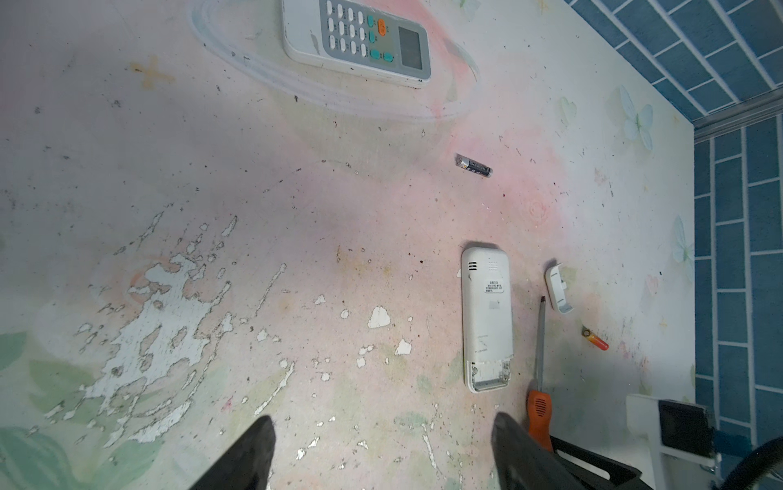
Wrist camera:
Operator: In this photo, is the orange-gold battery on the right or the left side of the gripper?
(a) left (b) right
Robot: b
Operator: Please say which way the small white cover @ x=558, y=288 must be moved horizontally for it to be centred in this photo.
(a) left (b) right
Robot: a
Operator: Given the fingertips' 8.6 cm straight-line range, does the white remote control lie out of range?
(a) Yes (b) No
Robot: a
